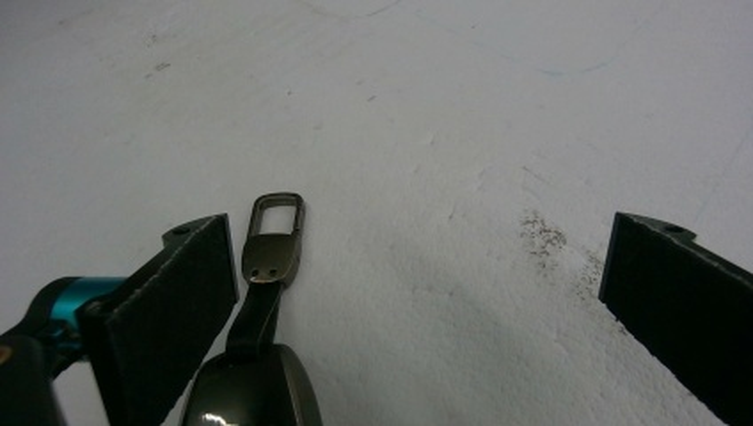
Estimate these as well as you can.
Query: Jaw opening for the grey metal clasp? Tell me briefly.
Result: Somewhere near 2.2 cm.
Query: distance camera the grey metal clasp
Tell me briefly.
Result: Around 14.1 cm.
